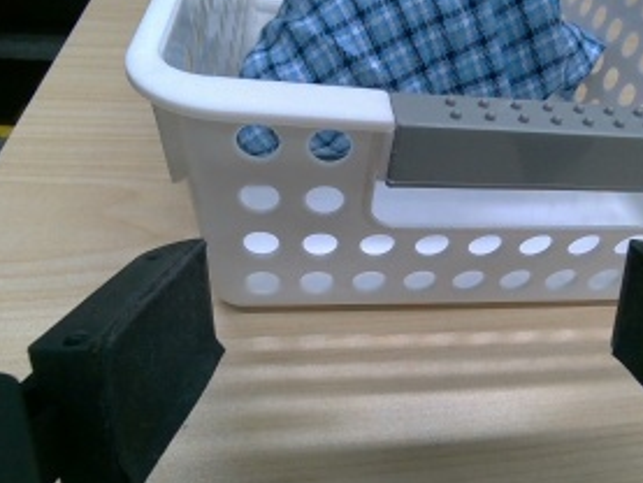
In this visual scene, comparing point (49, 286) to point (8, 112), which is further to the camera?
point (8, 112)

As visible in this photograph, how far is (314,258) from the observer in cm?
12.8

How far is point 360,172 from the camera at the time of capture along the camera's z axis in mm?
106

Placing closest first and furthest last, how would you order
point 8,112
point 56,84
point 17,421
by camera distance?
point 17,421
point 56,84
point 8,112

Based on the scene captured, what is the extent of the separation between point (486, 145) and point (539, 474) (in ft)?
0.27

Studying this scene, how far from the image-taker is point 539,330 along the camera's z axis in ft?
0.48

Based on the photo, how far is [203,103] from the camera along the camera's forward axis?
0.278 feet

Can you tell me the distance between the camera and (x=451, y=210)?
18.1 centimetres

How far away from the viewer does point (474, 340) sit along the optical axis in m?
0.14

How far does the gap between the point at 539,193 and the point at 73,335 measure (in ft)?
0.56

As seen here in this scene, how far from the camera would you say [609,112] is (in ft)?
0.30

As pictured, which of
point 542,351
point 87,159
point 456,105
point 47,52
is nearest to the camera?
point 456,105

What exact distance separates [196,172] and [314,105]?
0.03m

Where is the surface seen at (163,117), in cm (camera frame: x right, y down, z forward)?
(-2.9, -2.3, 9.6)

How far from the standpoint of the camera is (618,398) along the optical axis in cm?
13.2

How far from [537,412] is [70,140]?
18.7cm

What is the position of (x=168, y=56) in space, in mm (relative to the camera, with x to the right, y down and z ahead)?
(-29, -36, 100)

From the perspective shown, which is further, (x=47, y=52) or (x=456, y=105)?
(x=47, y=52)

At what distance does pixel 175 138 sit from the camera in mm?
100

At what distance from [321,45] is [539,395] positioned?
0.385 feet

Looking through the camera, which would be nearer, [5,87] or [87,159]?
[87,159]

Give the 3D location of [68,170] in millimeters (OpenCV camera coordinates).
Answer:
(-89, -25, 187)
